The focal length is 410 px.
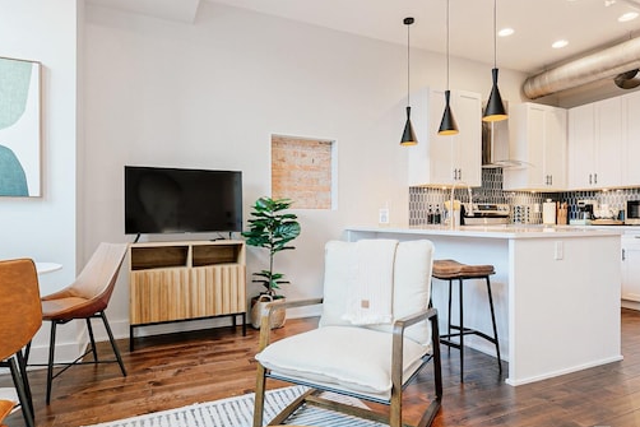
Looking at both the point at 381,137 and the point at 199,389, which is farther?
the point at 381,137

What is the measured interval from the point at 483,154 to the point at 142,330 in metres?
4.92

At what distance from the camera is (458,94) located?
5.31m

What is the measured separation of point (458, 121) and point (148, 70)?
365cm

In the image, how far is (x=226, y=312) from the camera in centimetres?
384

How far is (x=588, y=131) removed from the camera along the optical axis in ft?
19.3

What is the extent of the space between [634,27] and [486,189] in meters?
2.45

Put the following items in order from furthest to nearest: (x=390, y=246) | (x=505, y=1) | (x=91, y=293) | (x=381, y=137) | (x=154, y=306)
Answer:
(x=381, y=137)
(x=505, y=1)
(x=154, y=306)
(x=91, y=293)
(x=390, y=246)

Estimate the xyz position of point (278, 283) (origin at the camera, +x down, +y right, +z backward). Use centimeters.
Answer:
(74, -44, -431)

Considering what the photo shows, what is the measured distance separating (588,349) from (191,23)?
14.8ft

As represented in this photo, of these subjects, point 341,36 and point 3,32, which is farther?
point 341,36

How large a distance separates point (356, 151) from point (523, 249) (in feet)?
8.79

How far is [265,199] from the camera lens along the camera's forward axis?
4.07m

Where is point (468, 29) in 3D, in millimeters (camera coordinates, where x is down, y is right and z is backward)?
(-2136, 1730, -4907)

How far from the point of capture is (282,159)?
472cm

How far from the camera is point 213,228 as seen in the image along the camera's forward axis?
13.1 feet

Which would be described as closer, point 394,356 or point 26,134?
point 394,356

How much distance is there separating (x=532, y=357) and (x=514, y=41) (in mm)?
4066

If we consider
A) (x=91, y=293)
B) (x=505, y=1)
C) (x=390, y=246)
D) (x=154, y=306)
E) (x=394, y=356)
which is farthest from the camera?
(x=505, y=1)

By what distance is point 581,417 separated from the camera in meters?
2.22

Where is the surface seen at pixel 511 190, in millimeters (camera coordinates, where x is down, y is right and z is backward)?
(-336, 2838, -6145)

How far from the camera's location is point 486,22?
15.4 feet

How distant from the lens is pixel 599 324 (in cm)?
305
